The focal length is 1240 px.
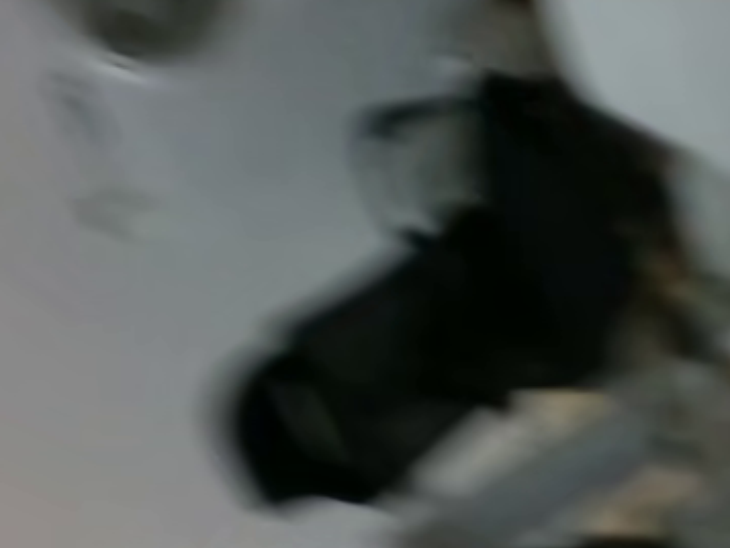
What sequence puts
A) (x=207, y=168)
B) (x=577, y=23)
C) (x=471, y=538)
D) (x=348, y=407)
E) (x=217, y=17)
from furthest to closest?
(x=207, y=168), (x=348, y=407), (x=217, y=17), (x=471, y=538), (x=577, y=23)

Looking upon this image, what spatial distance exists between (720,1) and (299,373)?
2.088 metres

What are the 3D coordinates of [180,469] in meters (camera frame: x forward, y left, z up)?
(3.114, 0.448, -0.478)

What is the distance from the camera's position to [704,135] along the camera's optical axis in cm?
64.8

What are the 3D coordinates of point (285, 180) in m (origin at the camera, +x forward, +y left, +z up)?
(2.972, 0.189, 0.222)

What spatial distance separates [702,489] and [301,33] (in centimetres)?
165.2

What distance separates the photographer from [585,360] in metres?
2.103

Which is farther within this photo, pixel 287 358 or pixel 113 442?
pixel 113 442

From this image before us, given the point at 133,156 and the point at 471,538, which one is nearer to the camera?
the point at 471,538

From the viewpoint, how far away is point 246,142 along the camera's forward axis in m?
2.932

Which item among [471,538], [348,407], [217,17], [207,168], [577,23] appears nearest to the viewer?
[577,23]

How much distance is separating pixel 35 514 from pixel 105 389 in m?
0.334

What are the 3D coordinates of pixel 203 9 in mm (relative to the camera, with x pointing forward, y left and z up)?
(2192, 280, 463)

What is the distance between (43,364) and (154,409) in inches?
10.88

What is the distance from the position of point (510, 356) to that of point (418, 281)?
25.5cm

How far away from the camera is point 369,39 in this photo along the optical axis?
2.890 m

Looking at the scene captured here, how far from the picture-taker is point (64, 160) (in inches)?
115.29

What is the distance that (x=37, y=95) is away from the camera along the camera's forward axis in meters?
2.881

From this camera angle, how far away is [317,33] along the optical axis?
2.875m

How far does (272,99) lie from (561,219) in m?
1.132

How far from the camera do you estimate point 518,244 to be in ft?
7.173

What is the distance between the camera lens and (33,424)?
303.2cm

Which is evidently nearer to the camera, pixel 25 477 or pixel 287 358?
pixel 287 358
